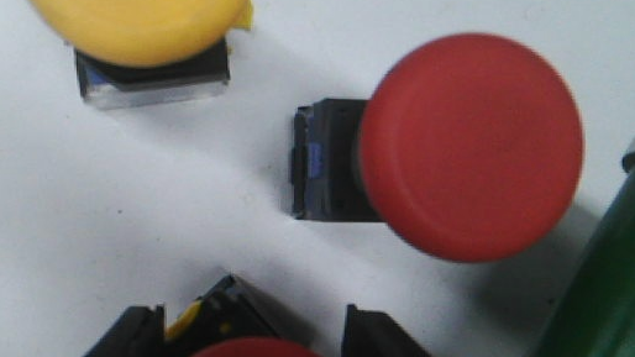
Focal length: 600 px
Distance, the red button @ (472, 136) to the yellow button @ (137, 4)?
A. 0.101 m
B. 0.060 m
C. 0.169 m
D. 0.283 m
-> B
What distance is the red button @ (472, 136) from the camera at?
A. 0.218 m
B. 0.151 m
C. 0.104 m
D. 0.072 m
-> C
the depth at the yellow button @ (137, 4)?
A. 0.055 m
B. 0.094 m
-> B
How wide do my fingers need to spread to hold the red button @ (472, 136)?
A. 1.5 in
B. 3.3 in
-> A
